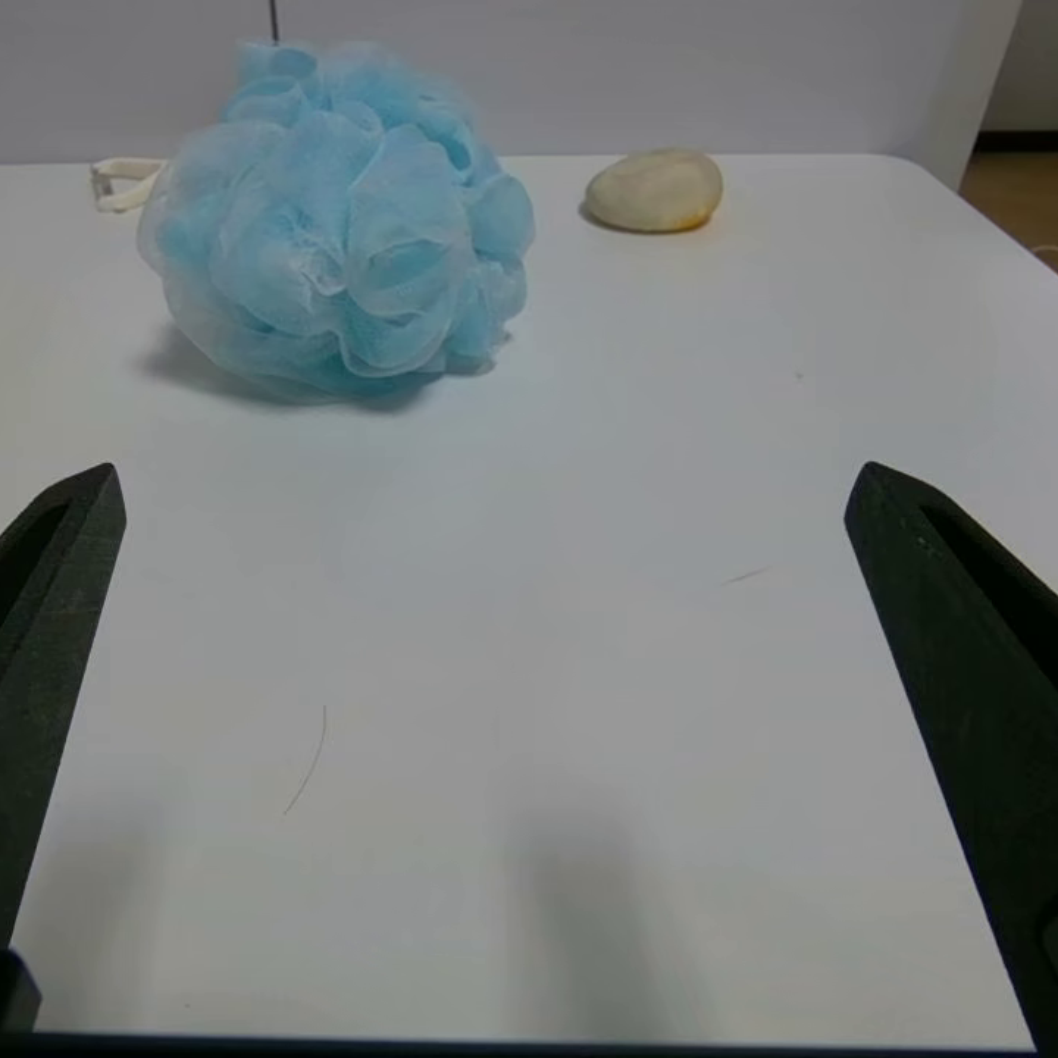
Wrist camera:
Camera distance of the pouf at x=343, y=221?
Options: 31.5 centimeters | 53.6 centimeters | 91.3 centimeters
31.5 centimeters

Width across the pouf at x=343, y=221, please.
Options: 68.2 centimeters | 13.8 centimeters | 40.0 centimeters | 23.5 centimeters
13.8 centimeters

